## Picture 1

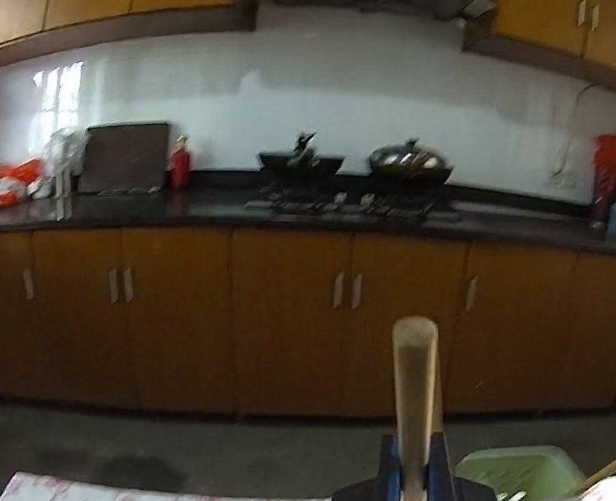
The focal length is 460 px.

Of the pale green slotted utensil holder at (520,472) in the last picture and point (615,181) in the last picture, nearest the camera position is the pale green slotted utensil holder at (520,472) in the last picture.
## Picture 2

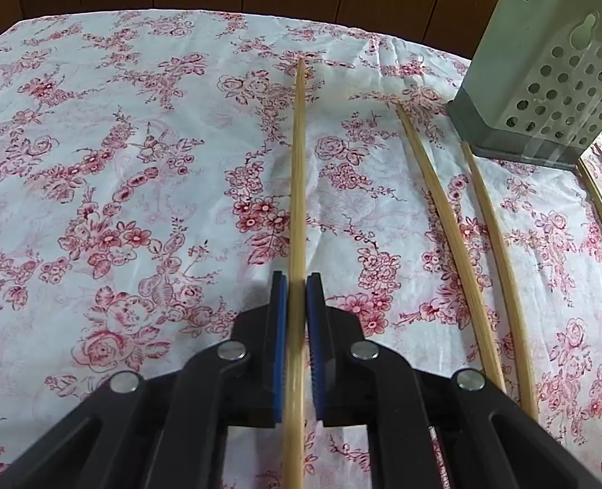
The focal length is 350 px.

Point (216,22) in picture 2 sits twenty-five centimetres from the camera.
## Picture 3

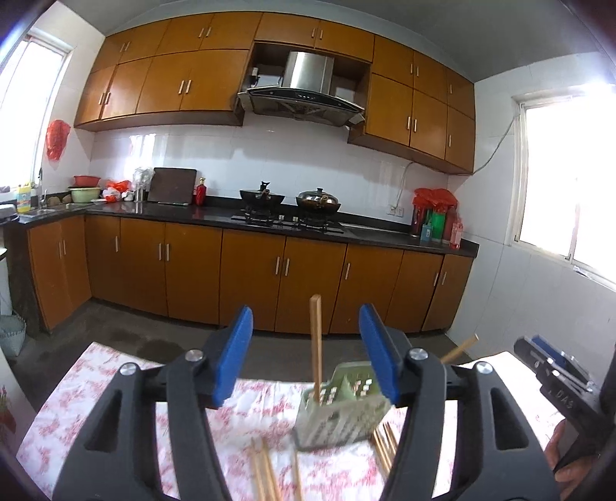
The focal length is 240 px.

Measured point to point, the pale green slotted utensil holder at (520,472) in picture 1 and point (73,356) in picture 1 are one hundred sixty-three centimetres apart.
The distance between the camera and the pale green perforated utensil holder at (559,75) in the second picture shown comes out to fifteen centimetres.
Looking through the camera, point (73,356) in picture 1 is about one hundred fifty-three centimetres away.
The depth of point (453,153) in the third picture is one hundred sixty centimetres.
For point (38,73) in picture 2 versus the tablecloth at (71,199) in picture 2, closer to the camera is the tablecloth at (71,199) in picture 2.
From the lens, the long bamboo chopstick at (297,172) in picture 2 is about sixteen centimetres away.
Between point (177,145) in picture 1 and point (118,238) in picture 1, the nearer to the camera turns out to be point (118,238) in picture 1.
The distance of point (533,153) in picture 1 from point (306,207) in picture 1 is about one hundred twelve centimetres.
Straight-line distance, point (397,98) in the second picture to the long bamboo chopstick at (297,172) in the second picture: eleven centimetres.
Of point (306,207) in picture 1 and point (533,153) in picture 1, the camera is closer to point (306,207) in picture 1.
